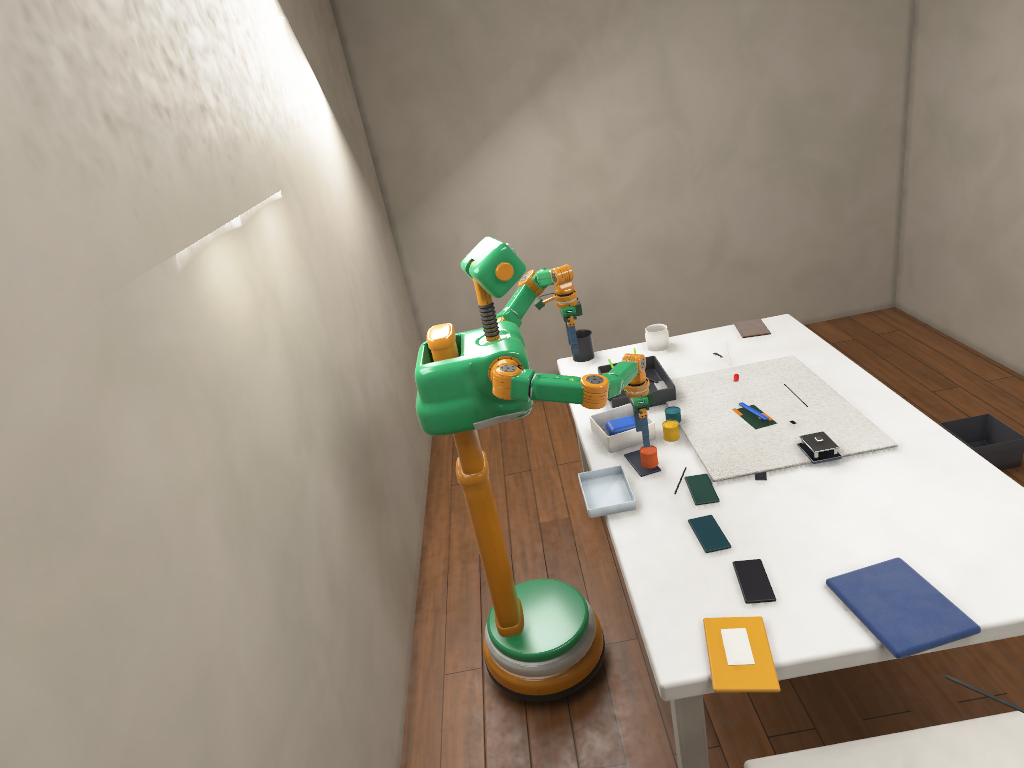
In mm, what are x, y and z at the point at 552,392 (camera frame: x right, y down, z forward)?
(101, 21, 1643)

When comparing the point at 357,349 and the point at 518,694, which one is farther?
the point at 357,349

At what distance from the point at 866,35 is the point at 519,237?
7.261 ft

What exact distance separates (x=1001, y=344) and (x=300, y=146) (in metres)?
3.560

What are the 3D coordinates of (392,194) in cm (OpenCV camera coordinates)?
(-69.9, -110.9, 387.1)

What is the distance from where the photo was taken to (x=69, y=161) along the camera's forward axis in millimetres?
1016

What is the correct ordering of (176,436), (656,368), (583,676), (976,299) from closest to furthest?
(176,436)
(583,676)
(656,368)
(976,299)

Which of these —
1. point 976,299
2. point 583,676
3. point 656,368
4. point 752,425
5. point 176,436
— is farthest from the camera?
point 976,299

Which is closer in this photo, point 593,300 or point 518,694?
point 518,694

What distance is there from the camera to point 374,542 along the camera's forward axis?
2.277 metres

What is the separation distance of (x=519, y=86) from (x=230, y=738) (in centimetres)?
343.2

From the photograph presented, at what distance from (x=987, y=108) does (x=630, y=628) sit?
10.047 ft

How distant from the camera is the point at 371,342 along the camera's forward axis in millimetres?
2840

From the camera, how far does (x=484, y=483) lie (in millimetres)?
1959

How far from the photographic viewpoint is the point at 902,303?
14.038 feet

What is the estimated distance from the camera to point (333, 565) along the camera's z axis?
1827 millimetres

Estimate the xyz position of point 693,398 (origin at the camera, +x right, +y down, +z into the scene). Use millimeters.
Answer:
(611, 49, 2229)

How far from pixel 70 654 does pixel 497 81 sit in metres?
3.500

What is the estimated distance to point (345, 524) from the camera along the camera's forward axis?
6.567 ft

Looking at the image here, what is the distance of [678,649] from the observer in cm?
134.8

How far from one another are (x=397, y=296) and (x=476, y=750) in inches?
93.99

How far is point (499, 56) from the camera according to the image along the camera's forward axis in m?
3.601

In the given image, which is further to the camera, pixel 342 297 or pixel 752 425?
pixel 342 297
